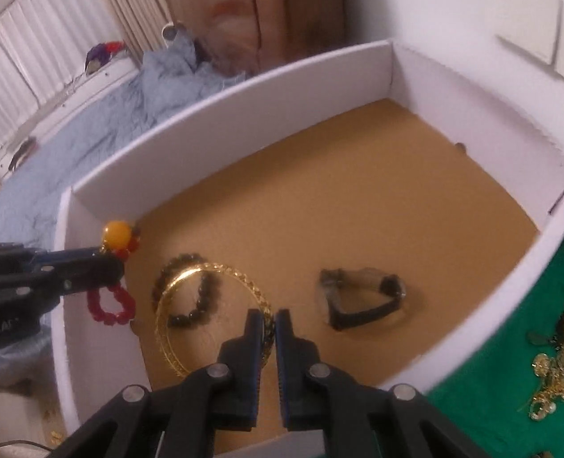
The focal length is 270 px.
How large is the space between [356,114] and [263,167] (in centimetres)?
15.9

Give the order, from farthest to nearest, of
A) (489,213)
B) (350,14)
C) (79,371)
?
(350,14) > (489,213) > (79,371)

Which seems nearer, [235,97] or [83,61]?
[235,97]

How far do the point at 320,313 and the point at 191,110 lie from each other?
0.247 m

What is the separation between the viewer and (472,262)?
0.213m

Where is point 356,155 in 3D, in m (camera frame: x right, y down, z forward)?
(0.089, -0.087, 0.308)

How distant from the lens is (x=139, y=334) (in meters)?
0.229

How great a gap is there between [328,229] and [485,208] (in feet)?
0.600

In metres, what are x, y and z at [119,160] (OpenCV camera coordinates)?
(-0.180, -0.079, 0.258)

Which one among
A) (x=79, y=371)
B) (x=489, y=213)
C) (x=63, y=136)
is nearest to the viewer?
(x=79, y=371)

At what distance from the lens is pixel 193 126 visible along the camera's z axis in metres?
0.281

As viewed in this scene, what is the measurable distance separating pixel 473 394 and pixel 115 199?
428 millimetres

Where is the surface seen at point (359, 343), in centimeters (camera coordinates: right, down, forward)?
(6.4, 9.2, 20.0)

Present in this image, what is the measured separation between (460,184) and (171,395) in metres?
0.324

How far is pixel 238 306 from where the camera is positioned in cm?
22.8

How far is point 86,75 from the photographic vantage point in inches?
78.29

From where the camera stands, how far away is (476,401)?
15.1cm

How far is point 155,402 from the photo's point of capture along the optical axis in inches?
2.39

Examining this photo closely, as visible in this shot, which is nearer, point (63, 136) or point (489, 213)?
point (489, 213)

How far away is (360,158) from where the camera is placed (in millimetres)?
304

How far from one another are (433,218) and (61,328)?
326 mm

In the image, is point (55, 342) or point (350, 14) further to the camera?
point (350, 14)

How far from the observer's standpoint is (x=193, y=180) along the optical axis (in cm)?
32.9
